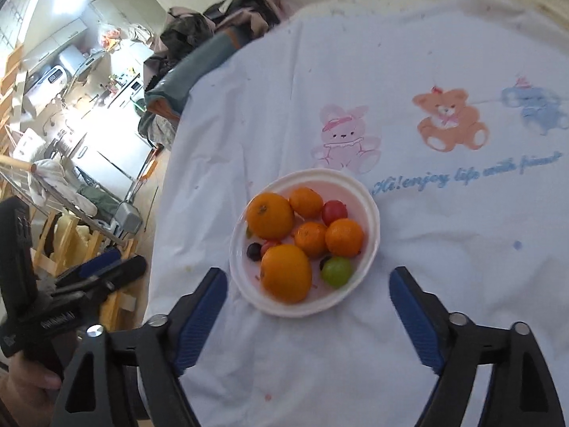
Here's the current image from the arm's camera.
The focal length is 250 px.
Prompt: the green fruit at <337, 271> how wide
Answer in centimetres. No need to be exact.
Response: 3 cm.

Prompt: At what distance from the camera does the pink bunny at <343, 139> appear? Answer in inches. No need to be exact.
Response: 15 in.

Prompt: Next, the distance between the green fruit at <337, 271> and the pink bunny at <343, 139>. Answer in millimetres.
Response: 218 mm.

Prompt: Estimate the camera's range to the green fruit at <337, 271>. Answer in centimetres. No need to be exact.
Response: 24 cm.

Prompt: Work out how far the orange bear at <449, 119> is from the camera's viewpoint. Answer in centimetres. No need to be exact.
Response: 29 cm.

